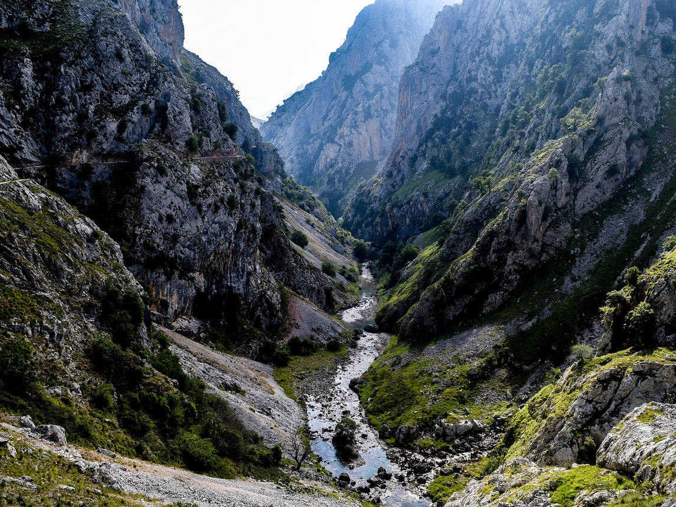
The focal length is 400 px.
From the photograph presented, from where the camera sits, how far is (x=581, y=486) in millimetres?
27823

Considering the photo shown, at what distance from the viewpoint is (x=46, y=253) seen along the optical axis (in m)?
44.4

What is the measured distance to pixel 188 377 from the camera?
58367 mm

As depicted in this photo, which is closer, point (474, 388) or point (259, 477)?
point (259, 477)

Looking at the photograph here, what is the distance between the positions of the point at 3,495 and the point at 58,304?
2584cm

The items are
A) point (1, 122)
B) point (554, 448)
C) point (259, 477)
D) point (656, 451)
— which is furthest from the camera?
point (1, 122)

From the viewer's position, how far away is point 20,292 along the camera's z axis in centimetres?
3846

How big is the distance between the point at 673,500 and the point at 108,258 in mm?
63335

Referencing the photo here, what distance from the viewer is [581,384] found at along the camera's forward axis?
40.3 m

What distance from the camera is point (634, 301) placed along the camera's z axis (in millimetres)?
41609

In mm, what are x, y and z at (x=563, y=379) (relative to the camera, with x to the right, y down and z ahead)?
(26641, 14841, 46116)

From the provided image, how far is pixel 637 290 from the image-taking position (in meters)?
41.9

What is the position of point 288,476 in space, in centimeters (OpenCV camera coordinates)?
(-628, 2866, 5147)

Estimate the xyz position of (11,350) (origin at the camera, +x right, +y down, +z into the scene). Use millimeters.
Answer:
(-26329, 7881, 33070)

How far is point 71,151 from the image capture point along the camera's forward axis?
2961 inches

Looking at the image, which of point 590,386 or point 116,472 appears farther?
point 590,386

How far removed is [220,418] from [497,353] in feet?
161

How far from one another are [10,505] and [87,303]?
3036 centimetres

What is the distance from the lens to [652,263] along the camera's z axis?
222ft

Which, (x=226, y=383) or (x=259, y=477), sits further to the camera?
(x=226, y=383)

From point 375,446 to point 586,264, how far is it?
5422cm

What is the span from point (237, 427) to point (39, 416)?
96.8ft

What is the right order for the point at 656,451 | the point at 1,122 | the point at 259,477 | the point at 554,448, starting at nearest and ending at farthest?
the point at 656,451
the point at 554,448
the point at 259,477
the point at 1,122
